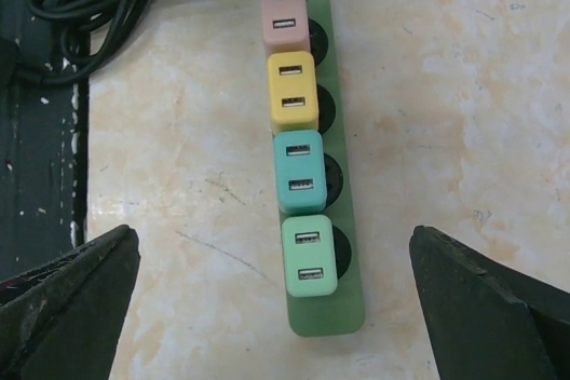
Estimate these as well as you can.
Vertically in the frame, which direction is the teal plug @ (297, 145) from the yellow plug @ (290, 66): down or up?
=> down
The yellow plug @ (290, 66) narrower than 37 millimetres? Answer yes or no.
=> yes
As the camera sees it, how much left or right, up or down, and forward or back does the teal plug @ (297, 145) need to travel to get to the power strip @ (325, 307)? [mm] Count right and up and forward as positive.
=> (17, -94, 34)
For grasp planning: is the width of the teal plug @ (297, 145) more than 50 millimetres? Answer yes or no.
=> no
